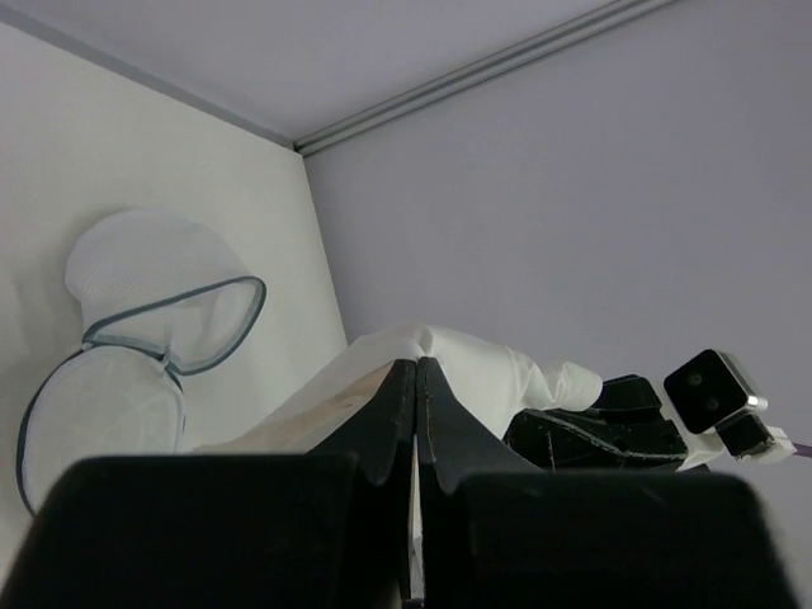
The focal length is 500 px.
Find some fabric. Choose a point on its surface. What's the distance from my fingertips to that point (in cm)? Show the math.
Where the fingertips would meet: pixel (415, 369), depth: about 14.9 cm
Fabric: pixel (159, 284), depth: about 46.2 cm
Forward = object depth - fingertip depth = 46.2 - 14.9 = 31.3 cm
Right of the fingertips: about -23.8 cm
Down from the fingertips: about -3.8 cm
Straight-line distance = sqrt(forward^2 + right^2 + down^2) = sqrt(31.3^2 + (-23.8)^2 + (-3.8)^2) = 39.5 cm
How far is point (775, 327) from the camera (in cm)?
72.0
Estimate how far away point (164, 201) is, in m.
0.592
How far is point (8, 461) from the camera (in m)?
0.378
